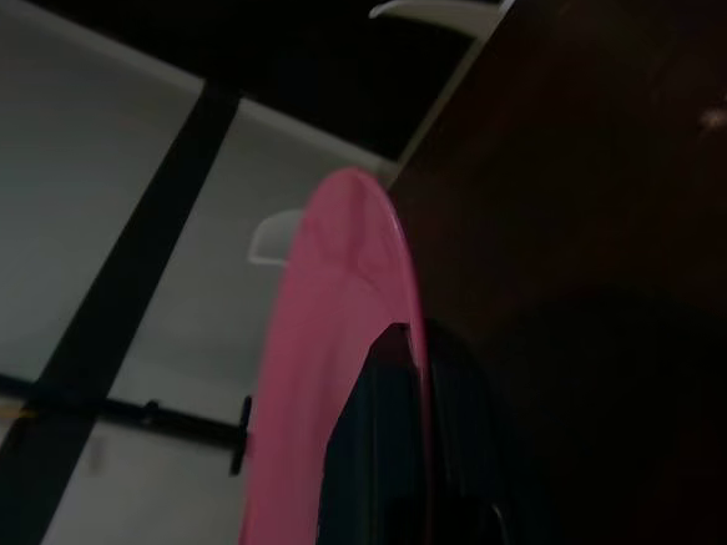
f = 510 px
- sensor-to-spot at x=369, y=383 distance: 81 mm
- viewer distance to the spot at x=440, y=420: 76 mm
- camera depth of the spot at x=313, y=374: 208 mm
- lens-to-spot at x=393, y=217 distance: 118 mm
